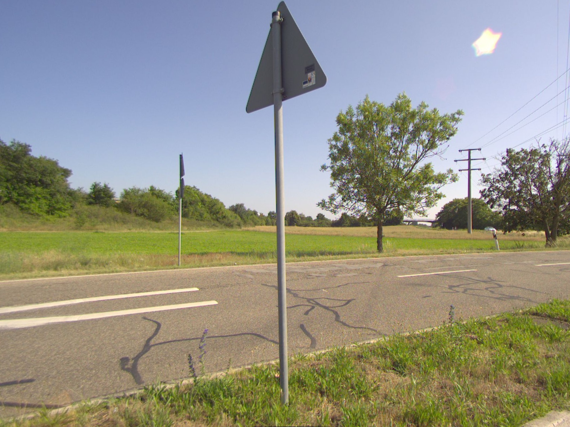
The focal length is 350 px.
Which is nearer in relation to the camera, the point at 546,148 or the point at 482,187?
the point at 546,148

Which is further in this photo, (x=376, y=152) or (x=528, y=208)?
(x=528, y=208)

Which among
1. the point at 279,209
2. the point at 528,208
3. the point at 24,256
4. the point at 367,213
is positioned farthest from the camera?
the point at 528,208

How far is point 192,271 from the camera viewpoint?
8815 millimetres

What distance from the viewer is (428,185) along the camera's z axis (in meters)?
16.3

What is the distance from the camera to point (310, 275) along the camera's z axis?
27.3 feet

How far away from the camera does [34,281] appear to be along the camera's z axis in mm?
7481

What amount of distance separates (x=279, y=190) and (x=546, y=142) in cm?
2410

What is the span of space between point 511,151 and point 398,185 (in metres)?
10.9

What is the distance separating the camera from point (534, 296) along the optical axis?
6.47 m

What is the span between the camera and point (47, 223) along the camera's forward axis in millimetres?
40324

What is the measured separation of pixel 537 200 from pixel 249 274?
2195 centimetres

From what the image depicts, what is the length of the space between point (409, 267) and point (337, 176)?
639cm

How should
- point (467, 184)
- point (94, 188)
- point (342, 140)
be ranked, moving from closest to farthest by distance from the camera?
point (342, 140) → point (94, 188) → point (467, 184)

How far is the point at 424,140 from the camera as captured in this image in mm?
17295

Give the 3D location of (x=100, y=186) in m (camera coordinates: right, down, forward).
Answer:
(-29.76, -4.23, 57.78)

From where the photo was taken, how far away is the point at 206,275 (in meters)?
8.41

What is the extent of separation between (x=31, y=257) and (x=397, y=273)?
10.7 meters

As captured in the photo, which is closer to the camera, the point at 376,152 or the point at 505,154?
the point at 376,152

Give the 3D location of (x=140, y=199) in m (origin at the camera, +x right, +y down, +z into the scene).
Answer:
(-24.50, -2.26, 60.49)

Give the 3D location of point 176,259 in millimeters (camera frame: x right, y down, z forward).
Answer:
(-3323, 1358, 10866)

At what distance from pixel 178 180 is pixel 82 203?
52.6 metres

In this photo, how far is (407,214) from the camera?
15767 millimetres
